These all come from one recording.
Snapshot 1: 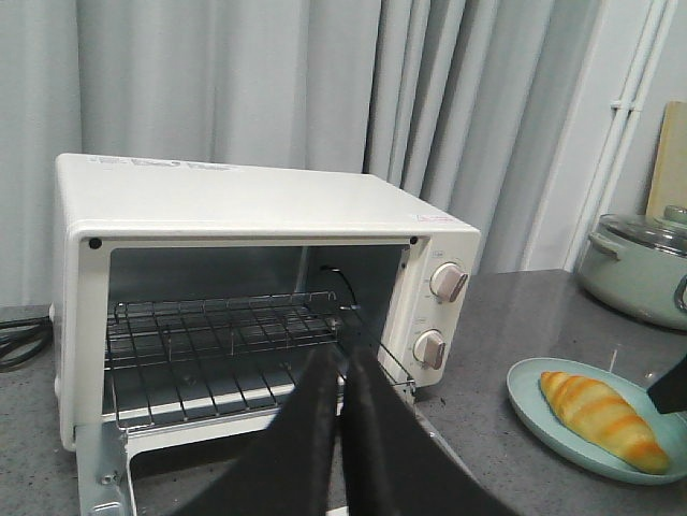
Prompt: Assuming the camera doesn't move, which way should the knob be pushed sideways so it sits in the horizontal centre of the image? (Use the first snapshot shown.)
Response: Left.

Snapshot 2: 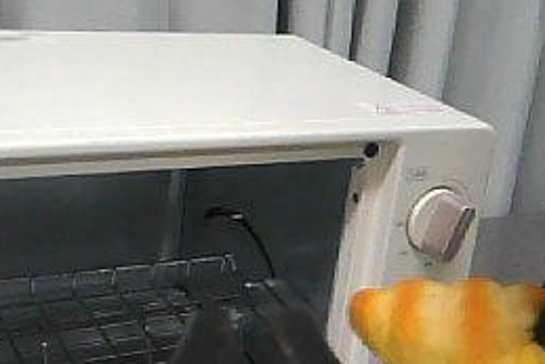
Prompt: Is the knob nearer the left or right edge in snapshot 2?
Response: Right.

